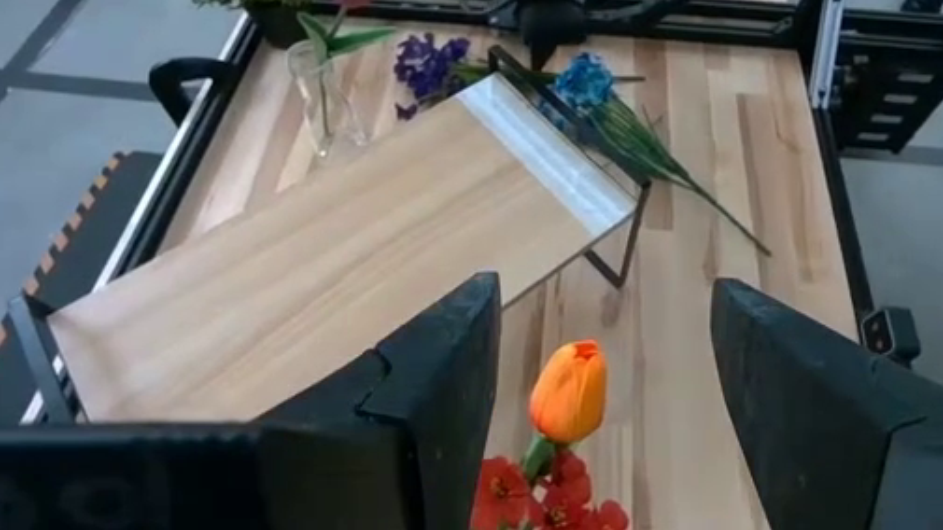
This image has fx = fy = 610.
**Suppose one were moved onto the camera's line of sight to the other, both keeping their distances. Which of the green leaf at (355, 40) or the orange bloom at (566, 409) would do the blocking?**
the orange bloom

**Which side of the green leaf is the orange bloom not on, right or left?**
left

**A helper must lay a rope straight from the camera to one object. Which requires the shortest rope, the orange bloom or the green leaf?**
the orange bloom

